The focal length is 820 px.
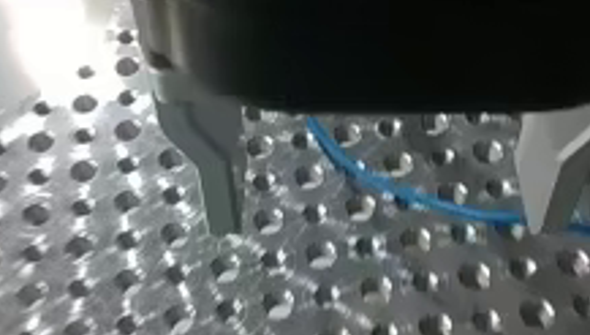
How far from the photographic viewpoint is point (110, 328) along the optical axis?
0.237m

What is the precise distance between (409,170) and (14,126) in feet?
0.435

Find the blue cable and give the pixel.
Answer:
(417, 197)

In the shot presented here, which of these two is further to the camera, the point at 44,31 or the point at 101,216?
the point at 44,31

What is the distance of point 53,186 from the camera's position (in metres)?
0.266

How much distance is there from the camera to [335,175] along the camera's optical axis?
0.259 meters

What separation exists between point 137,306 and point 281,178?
59 mm

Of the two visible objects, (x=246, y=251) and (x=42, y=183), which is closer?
(x=246, y=251)

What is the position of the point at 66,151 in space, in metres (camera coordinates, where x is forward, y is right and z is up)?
(0.274, -0.075, 0.005)

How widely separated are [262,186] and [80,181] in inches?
2.32

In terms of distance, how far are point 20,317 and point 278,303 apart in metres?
0.075

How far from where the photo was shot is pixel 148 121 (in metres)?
0.278

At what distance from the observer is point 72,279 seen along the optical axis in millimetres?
247

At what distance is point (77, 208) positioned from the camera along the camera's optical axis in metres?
0.261

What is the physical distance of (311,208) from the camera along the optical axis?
9.96 inches

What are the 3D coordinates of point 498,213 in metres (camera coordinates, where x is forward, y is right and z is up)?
(0.245, 0.061, -0.014)

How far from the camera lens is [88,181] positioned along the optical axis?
0.874ft

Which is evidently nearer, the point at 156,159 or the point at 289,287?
the point at 289,287
